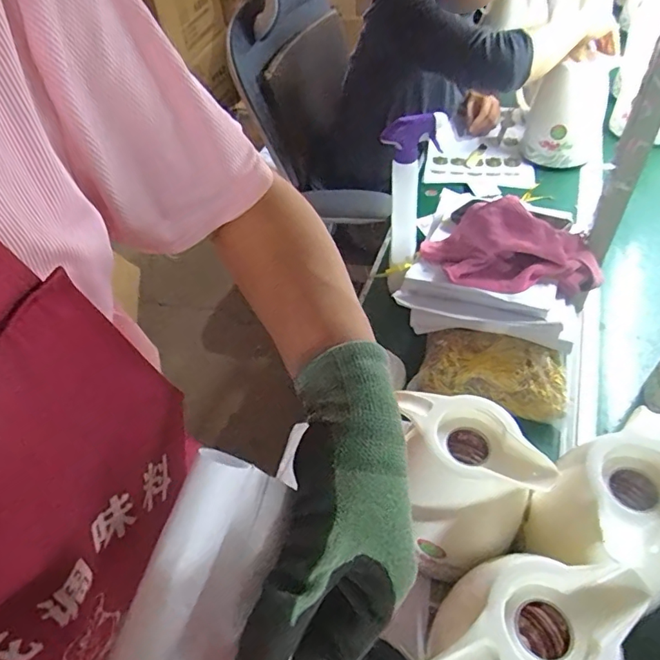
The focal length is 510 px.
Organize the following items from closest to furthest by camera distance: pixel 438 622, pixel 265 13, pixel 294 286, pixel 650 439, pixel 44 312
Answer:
pixel 44 312 → pixel 294 286 → pixel 650 439 → pixel 438 622 → pixel 265 13

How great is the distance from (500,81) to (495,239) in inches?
13.25

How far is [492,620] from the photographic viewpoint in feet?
1.183

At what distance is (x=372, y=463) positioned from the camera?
0.248 metres

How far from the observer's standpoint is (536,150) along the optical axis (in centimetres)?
105.6

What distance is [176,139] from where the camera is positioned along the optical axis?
0.970 ft

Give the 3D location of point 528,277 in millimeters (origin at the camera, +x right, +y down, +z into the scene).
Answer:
(260, -69, 665)

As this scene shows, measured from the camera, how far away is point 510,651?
1.132ft

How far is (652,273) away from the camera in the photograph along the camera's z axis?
912mm

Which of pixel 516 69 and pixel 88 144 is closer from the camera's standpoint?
pixel 88 144

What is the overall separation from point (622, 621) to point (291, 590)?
0.281m

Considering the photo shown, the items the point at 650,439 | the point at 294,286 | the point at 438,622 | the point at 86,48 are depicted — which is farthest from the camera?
the point at 438,622

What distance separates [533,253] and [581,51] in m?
0.592

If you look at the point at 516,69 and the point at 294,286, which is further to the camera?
the point at 516,69

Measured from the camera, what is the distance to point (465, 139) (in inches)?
47.61

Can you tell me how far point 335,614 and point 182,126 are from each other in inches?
10.80

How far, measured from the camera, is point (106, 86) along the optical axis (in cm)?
25.2

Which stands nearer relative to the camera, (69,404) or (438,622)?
(69,404)

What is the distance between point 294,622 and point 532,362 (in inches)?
21.05

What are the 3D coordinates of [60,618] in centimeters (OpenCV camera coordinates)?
(-12.2, 13.0, 22.8)

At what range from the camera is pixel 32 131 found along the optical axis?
0.208 meters

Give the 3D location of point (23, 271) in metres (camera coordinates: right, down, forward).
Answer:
(-0.116, -0.022, 0.191)

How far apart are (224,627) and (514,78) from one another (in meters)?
0.862
